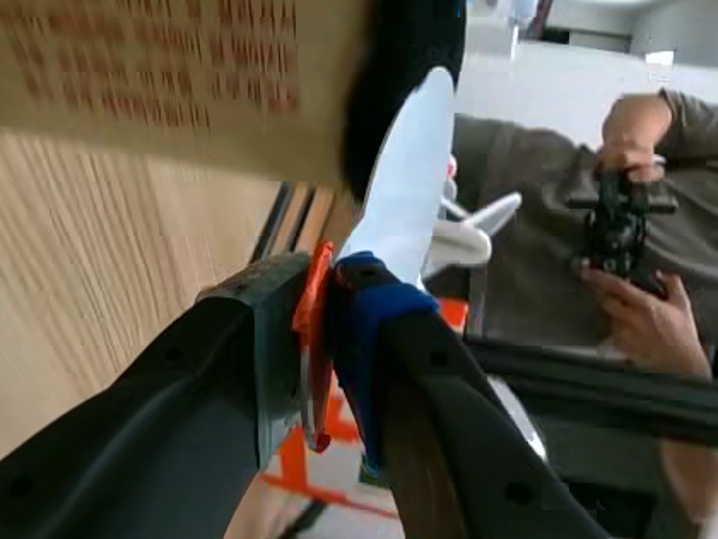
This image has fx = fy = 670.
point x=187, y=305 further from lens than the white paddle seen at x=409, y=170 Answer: Yes.
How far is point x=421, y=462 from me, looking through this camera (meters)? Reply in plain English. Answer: Point x=421, y=462 has a depth from the camera of 0.078 meters.
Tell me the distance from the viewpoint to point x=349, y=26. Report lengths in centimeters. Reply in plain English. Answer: Point x=349, y=26 sits 12.4 centimeters from the camera.
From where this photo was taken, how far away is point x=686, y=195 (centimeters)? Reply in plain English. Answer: In this image, the depth of point x=686, y=195 is roughly 100.9 centimeters.
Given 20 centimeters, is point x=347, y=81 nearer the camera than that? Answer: Yes.
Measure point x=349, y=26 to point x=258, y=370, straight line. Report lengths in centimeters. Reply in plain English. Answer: Point x=258, y=370 lies at a distance from point x=349, y=26 of about 6.7 centimeters.
